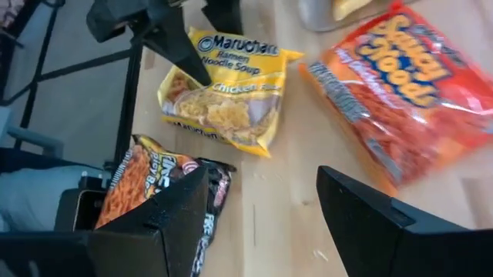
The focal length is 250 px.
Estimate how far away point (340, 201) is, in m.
0.086
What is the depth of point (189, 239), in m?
0.081
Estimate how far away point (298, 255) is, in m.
0.209
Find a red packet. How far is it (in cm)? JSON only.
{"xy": [400, 91], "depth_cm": 18.9}
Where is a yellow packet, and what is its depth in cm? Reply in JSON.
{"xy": [227, 91], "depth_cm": 24.4}
